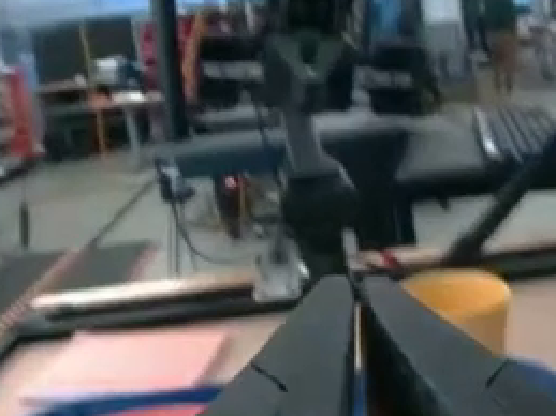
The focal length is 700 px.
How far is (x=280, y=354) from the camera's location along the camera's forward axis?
7.7 centimetres

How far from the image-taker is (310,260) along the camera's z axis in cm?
80.9

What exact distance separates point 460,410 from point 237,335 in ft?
2.24

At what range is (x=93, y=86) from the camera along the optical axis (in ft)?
16.50

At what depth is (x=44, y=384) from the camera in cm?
69.1

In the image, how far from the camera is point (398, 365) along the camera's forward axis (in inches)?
3.13

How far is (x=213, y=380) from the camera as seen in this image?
65.7cm

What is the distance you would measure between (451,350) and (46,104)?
17.423 ft

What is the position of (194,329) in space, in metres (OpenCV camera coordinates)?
(-0.093, 0.135, 0.781)

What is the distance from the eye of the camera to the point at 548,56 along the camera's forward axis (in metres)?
4.37

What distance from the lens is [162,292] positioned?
2.804ft

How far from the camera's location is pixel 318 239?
2.585 feet

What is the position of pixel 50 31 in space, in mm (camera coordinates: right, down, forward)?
(-1609, -1256, 4907)

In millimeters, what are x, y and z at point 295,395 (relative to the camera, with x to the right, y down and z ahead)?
(2, 18, 68)

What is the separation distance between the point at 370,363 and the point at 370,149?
1137 millimetres

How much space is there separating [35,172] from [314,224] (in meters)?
4.86
